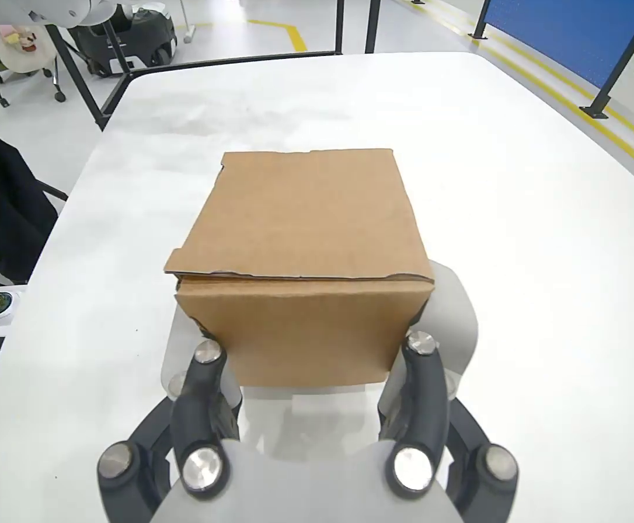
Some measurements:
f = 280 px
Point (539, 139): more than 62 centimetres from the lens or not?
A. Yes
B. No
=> B.
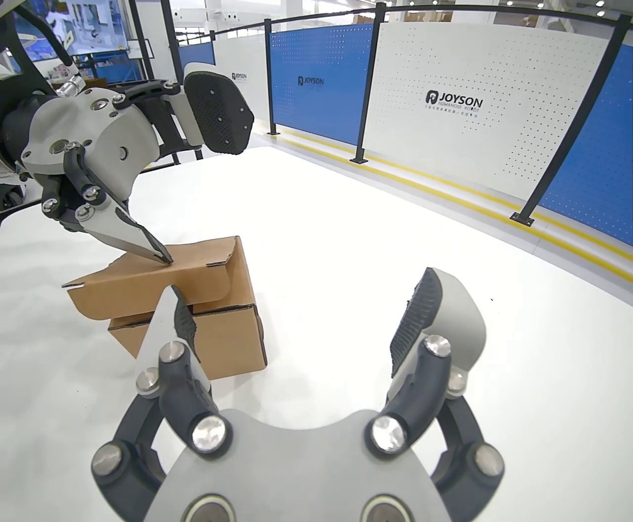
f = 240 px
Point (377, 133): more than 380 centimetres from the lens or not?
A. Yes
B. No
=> B.
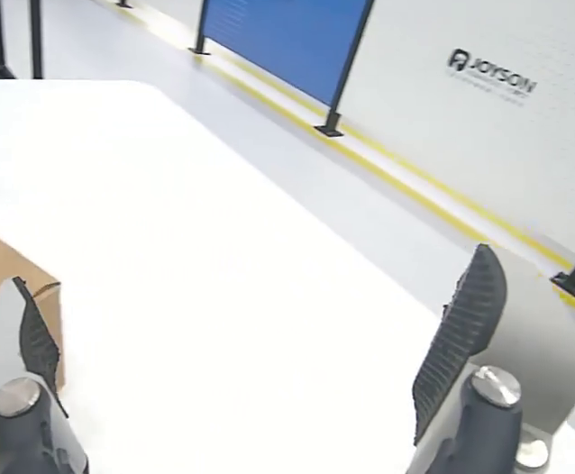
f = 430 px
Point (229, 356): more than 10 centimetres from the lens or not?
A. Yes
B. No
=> A.
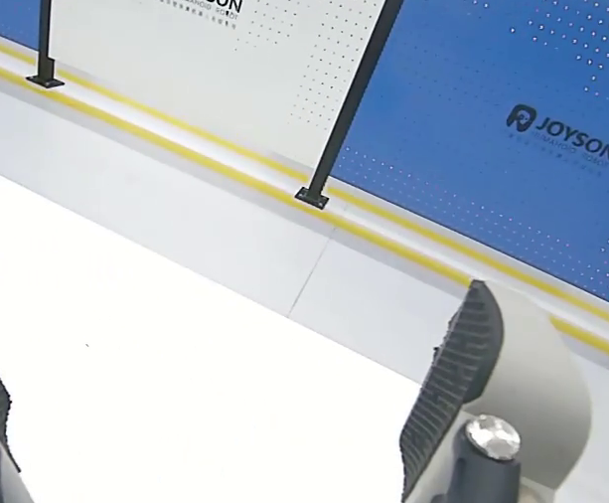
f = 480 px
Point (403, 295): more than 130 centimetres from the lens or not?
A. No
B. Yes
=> B.
